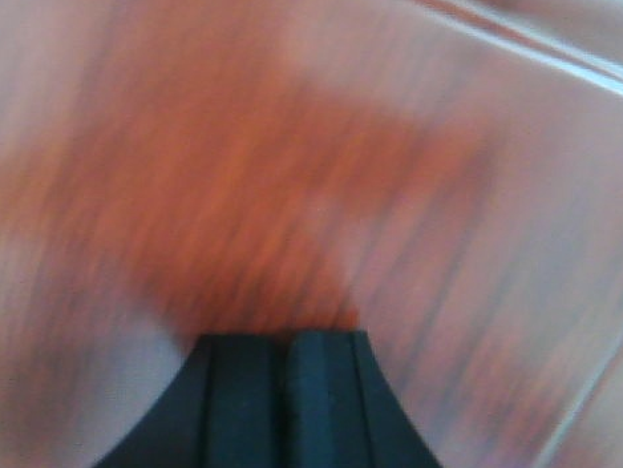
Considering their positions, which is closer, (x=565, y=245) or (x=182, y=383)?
(x=182, y=383)

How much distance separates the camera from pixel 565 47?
108 mm

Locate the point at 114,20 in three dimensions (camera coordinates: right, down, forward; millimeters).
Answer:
(-32, -35, 106)

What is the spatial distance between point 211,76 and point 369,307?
0.05 meters

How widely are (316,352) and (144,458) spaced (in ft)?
0.11

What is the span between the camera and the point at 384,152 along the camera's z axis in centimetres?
11.8

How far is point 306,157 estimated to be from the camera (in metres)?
0.12

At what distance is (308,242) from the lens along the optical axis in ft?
0.39

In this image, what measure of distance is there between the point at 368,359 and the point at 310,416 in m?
0.02

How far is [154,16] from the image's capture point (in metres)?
0.11

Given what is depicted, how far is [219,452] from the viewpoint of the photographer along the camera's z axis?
8.1 centimetres

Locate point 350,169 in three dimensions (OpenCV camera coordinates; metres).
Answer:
(0.007, -0.012, 0.119)

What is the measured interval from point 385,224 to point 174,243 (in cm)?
3.8

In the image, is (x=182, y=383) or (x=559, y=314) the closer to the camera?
(x=182, y=383)

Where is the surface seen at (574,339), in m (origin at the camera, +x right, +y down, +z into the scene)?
(0.048, 0.019, 0.123)

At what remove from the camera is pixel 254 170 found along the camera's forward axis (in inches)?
4.58

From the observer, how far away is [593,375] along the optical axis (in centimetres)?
12.5

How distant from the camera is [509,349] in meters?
0.12

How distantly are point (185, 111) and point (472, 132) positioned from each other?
50mm
